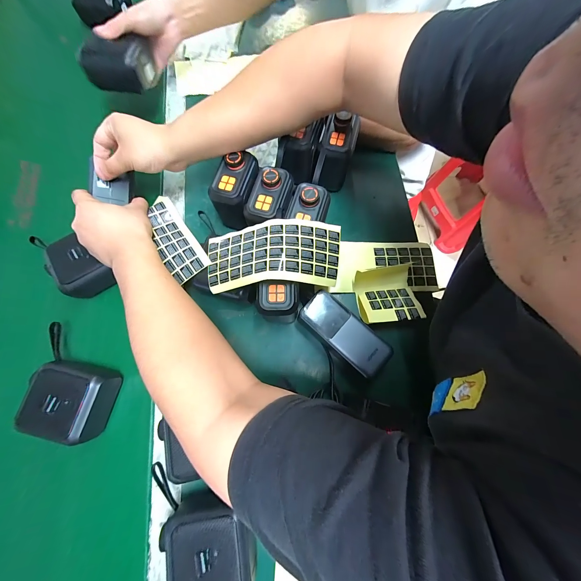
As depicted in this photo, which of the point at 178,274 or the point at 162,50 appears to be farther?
the point at 162,50

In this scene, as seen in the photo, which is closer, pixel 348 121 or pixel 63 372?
pixel 63 372

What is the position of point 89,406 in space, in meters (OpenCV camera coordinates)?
(-0.259, 0.149, 0.319)

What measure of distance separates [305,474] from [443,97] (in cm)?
31.3

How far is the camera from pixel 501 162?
0.250ft

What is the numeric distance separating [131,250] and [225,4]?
21.95 inches

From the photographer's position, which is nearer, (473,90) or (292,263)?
(473,90)

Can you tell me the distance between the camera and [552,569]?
8.5cm

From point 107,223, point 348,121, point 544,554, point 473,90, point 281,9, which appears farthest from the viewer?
point 281,9

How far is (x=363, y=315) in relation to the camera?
36.6cm

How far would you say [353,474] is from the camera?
0.133 meters

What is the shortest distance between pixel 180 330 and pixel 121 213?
200mm

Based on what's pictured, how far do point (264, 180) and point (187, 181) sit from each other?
0.195 metres

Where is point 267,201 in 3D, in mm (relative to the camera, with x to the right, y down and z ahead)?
(-32, -122, 343)

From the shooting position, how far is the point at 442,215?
3.773 ft

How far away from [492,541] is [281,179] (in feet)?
1.205

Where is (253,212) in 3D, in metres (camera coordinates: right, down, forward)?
(-0.050, -0.106, 0.338)

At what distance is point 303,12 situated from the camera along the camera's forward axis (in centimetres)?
57.6

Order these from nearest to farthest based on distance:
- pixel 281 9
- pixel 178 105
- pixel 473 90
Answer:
pixel 473 90, pixel 178 105, pixel 281 9

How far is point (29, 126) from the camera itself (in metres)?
0.747

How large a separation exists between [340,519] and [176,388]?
0.460 ft

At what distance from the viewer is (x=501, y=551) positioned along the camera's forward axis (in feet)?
0.306

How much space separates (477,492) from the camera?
110 millimetres
